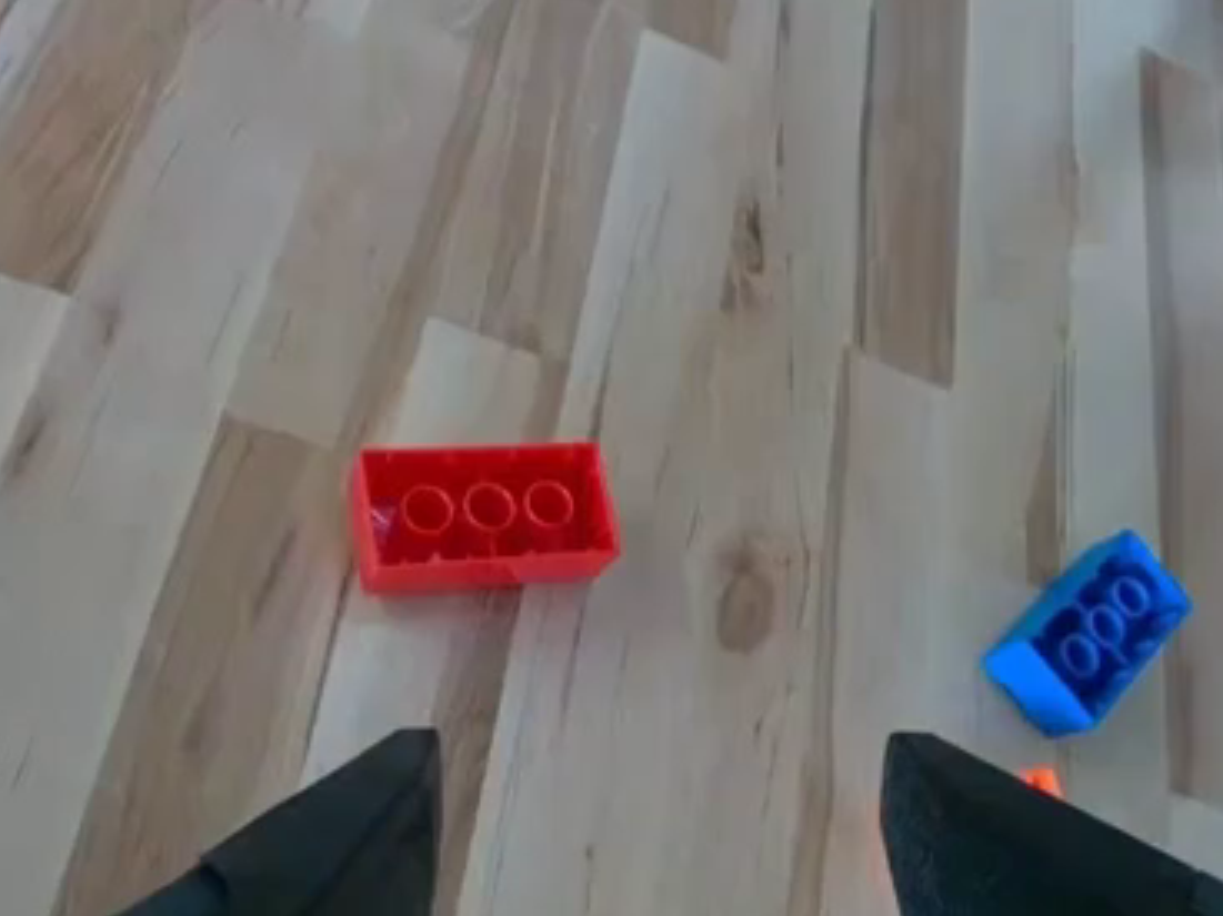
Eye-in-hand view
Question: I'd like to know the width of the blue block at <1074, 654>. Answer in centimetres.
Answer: 4

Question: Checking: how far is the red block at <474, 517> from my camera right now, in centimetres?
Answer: 28

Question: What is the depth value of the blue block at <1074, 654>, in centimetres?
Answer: 33

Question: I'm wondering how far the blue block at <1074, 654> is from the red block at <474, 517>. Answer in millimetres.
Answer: 189

